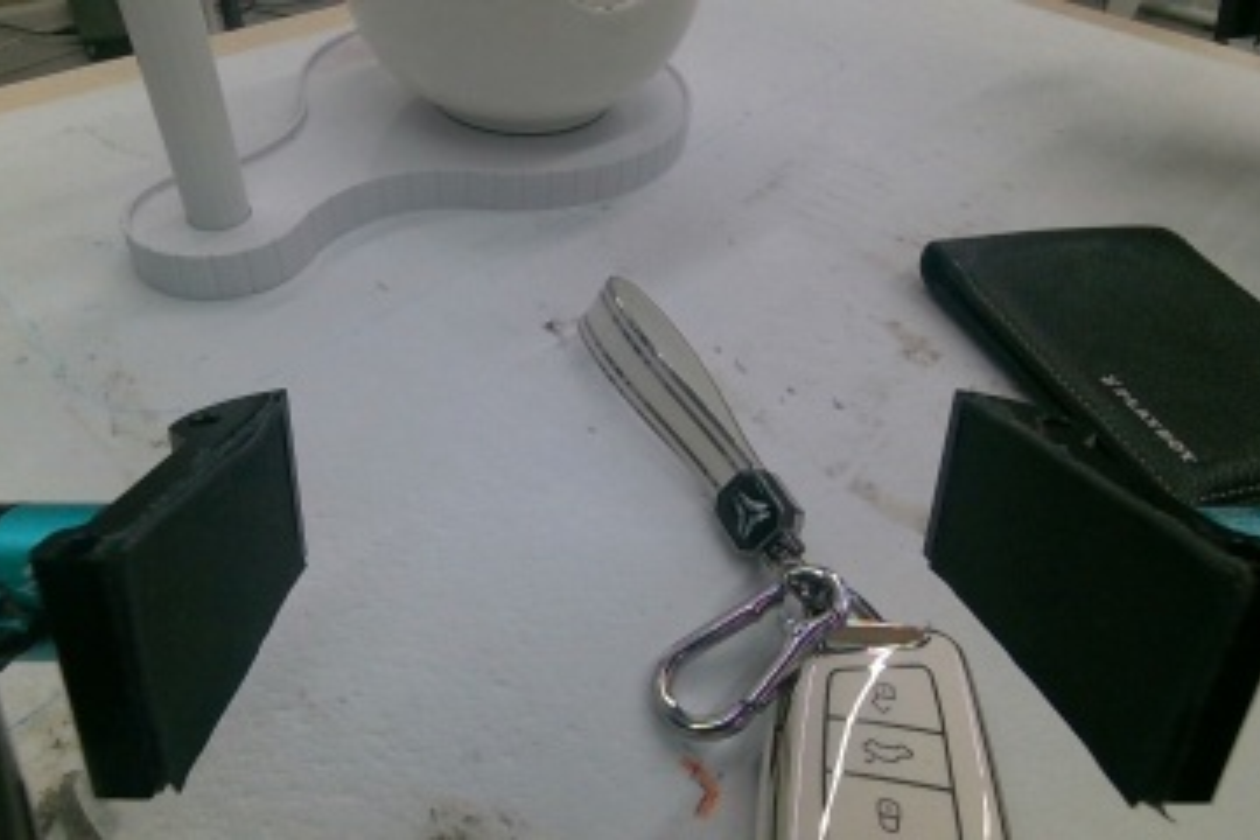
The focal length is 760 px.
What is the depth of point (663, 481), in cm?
20.0
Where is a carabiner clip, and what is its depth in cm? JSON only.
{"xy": [810, 586], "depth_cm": 16.1}
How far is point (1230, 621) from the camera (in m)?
0.062
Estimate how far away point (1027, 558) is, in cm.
8.5
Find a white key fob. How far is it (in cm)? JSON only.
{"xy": [876, 771], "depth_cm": 13.5}
